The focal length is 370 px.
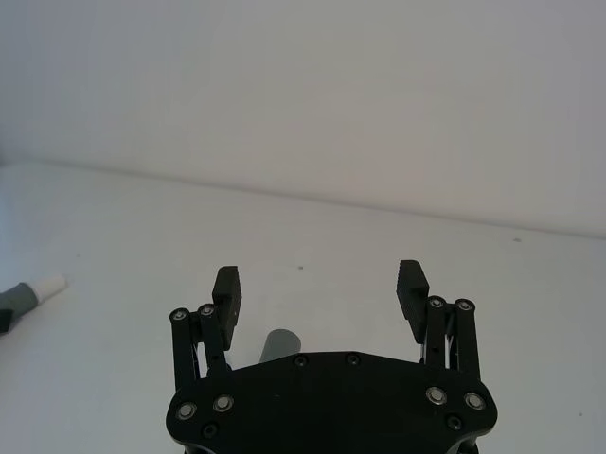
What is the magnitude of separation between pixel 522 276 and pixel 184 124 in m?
0.52

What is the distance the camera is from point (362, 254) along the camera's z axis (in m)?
0.45

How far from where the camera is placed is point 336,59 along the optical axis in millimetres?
478

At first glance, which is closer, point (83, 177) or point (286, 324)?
point (286, 324)

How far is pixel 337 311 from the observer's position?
373 mm

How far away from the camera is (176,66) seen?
53.2 cm

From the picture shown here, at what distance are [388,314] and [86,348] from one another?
28.0cm

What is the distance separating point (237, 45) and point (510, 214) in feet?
1.48

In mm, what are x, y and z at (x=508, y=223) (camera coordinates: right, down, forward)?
(297, -5, 539)

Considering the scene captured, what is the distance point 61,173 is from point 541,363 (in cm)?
71.7

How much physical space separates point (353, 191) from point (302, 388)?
0.47 meters

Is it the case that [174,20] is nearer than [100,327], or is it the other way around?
[100,327]

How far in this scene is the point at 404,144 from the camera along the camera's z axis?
1.691 ft

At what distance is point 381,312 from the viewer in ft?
1.23

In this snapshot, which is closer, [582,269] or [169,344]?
[169,344]

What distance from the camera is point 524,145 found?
0.48m

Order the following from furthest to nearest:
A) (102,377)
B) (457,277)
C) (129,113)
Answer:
(129,113), (457,277), (102,377)

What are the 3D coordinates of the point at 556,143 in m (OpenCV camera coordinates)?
(0.322, -0.107, 0.472)

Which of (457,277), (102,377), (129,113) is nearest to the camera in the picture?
(102,377)

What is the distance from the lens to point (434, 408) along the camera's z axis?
100mm

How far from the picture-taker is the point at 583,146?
466 millimetres

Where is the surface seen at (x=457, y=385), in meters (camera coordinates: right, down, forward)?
(0.044, 0.046, 0.107)

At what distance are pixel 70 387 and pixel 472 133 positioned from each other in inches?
20.32
